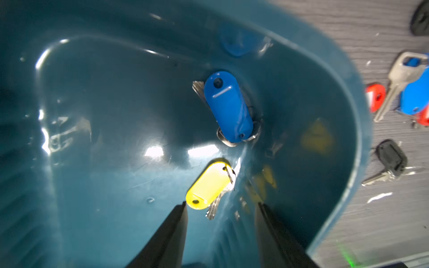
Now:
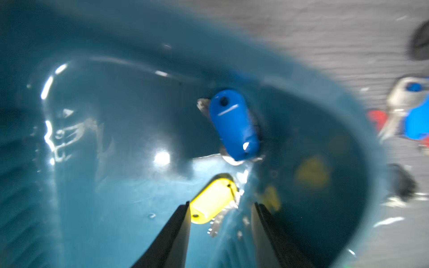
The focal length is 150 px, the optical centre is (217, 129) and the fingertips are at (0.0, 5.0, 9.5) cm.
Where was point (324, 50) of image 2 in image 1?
[335, 19]
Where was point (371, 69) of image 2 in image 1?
[375, 42]
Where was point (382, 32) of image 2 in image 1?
[388, 5]
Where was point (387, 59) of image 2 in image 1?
[390, 33]
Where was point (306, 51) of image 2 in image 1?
[318, 19]
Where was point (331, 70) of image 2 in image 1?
[340, 40]
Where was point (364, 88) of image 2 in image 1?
[368, 61]
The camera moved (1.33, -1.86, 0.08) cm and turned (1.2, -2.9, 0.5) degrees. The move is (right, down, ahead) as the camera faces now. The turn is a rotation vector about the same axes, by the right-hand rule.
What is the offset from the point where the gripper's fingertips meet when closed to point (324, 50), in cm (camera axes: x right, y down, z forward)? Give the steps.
Same point in image 1: (335, 19)
Lens distortion: small
Without the rotation = (335, 19) rotated by (-1.2, 2.9, -0.5) degrees = (345, 18)
Shift in y = 18 - 50 = -32 px
Pixels from centre = 18 - 129 = -111 px
Depth = (focal length × move down - pixels from centre × move ahead) / shift = (150 × (-1.86) - (-111) × 0.08) / (-32) = (-279 - (-8.88)) / (-32) = -270.12 / (-32) = 8.4 cm
Right of the camera ≈ 6.0 cm
Down from the camera ≈ -4.2 cm
Offset = (right, down, depth) - fingertips = (6.0, -4.2, 8.4) - (0.0, 5.0, 9.5) = (6.0, -9.2, -1.1) cm
Is that point where the fingertips would close? no
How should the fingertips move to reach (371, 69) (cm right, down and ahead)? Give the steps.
Same point in image 1: (375, 42)
Lens distortion: small
Without the rotation = (375, 42) rotated by (-1.2, 2.9, -0.5) degrees = (389, 40)
Shift in y = 40 - 69 = -29 px
Pixels from centre = 40 - 129 = -89 px
Depth = (focal length × move down - pixels from centre × move ahead) / shift = (150 × (-1.86) - (-89) × 0.08) / (-29) = (-279 - (-7.12)) / (-29) = -271.88 / (-29) = 9.4 cm
Right of the camera ≈ 9.6 cm
Down from the camera ≈ -3.5 cm
Offset = (right, down, depth) - fingertips = (9.6, -3.5, 9.4) - (0.0, 5.0, 9.5) = (9.6, -8.5, -0.1) cm
Is that point where the fingertips would close? no
